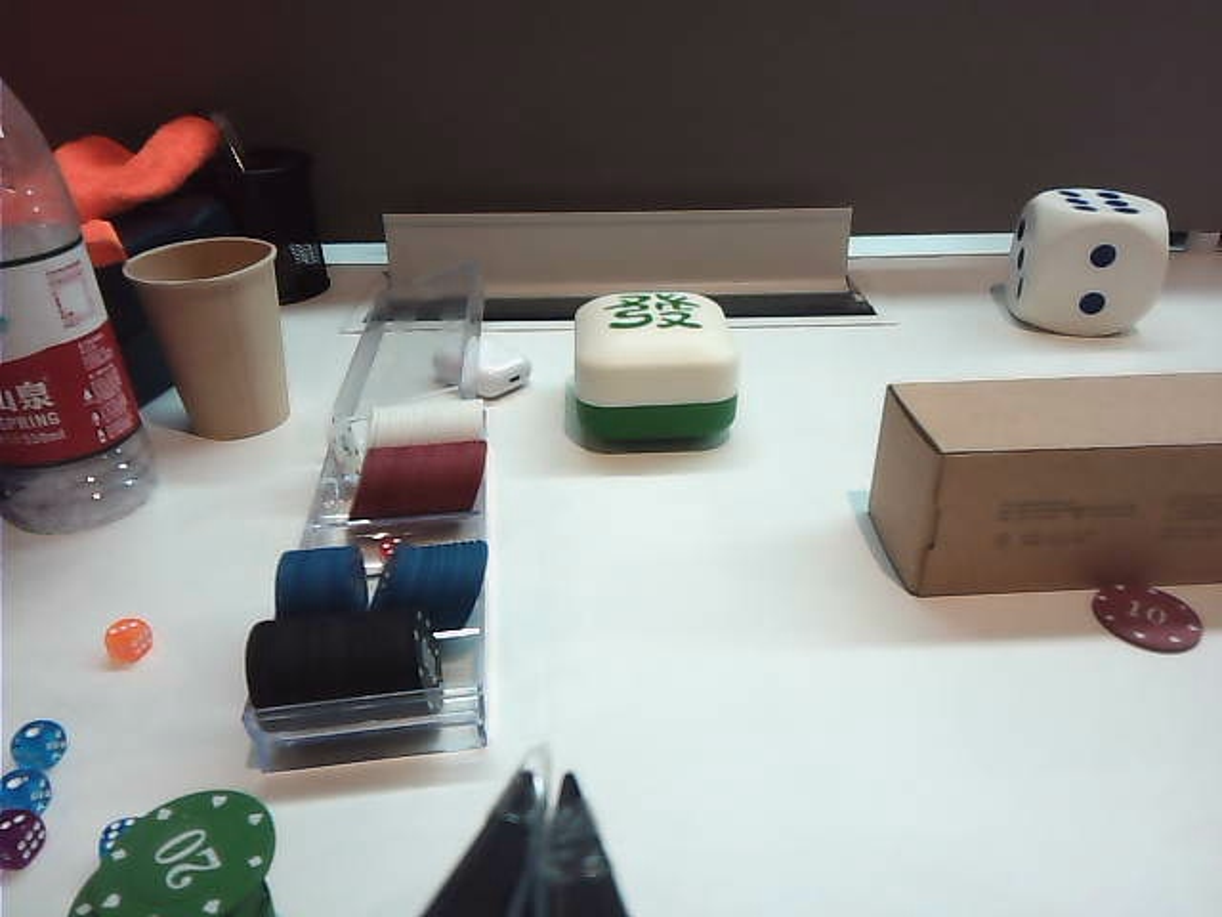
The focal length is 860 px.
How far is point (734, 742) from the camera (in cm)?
29.2
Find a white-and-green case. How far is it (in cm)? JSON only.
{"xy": [657, 369], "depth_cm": 43.4}
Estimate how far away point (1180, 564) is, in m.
0.355
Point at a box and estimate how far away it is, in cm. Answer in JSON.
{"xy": [1049, 478], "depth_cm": 33.2}
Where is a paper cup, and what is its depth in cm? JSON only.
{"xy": [209, 337], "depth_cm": 44.3}
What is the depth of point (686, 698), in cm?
30.9
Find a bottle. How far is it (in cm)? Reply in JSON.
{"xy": [58, 344], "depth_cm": 36.4}
